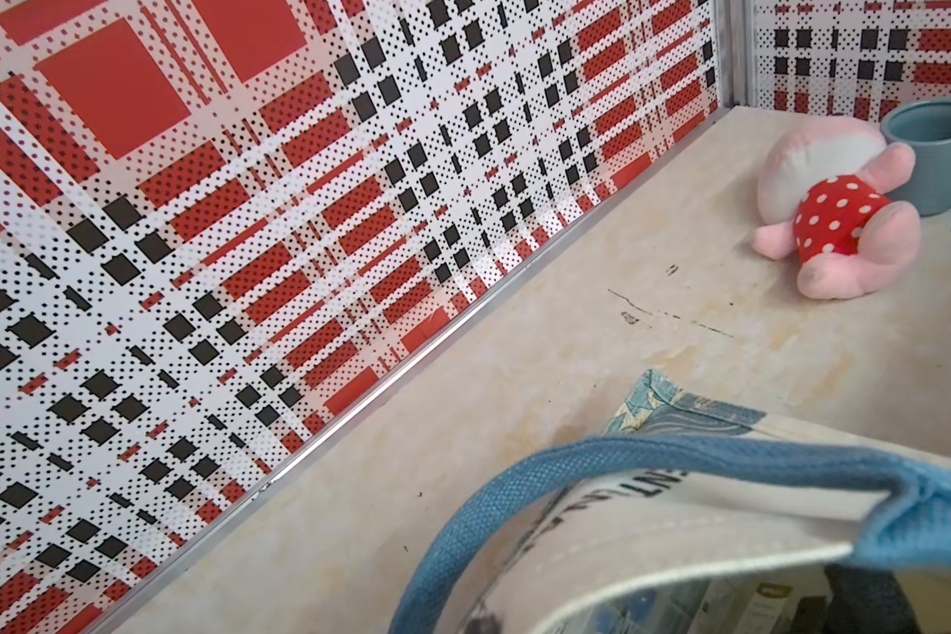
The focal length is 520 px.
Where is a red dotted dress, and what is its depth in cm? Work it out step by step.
Location: (842, 201)
Edge pixels: (802, 202), (858, 238)
Size in pixels = √((858 − 802)² + (238 − 202)²) = 67 px
Actual size ≈ 5.5 cm
Depth = focal length × actual size / size in pixels = 520 × 5.5 / 67 = 42.7 cm
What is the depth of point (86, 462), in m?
0.494
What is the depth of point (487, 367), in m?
0.567
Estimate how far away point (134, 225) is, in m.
0.438
